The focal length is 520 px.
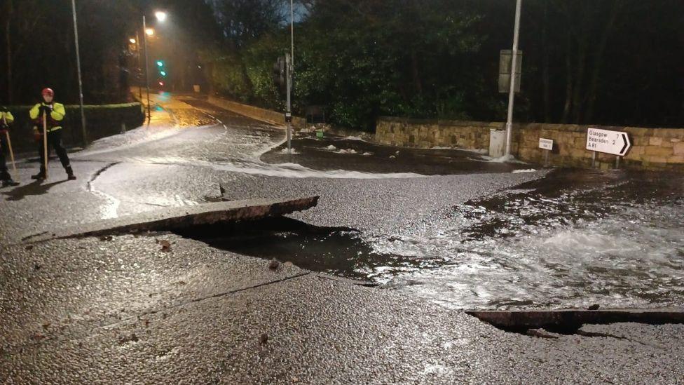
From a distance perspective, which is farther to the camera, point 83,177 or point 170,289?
point 83,177

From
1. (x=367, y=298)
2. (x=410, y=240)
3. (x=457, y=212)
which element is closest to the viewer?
(x=367, y=298)

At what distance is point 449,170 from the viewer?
504 inches

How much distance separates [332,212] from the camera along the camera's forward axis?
8.23 metres

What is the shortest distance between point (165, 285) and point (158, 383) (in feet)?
5.71

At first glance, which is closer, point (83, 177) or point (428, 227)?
point (428, 227)

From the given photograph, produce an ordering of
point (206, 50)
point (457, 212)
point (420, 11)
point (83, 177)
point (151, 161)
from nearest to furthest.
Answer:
point (457, 212) → point (83, 177) → point (151, 161) → point (420, 11) → point (206, 50)

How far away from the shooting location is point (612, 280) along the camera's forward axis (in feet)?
18.1

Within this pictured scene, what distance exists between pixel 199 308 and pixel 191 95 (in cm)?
5390

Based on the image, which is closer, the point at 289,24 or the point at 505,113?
the point at 505,113

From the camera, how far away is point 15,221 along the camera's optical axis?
7148 mm

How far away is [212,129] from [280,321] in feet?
65.3

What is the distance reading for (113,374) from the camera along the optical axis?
3447 mm

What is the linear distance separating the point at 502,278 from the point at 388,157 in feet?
33.5

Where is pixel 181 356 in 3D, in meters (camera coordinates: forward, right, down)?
(3.69, -1.14, 1.16)

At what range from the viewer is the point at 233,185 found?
33.0ft

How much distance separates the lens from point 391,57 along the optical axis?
64.6 ft

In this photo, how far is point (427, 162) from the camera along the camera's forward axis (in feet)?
46.9

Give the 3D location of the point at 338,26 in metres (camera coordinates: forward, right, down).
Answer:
(22.92, -0.14, -7.26)

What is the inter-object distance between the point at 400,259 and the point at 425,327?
2.01 m

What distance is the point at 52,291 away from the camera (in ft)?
15.8

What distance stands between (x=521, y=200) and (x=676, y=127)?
47.2ft

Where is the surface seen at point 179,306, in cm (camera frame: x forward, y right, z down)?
(455, -142, 99)
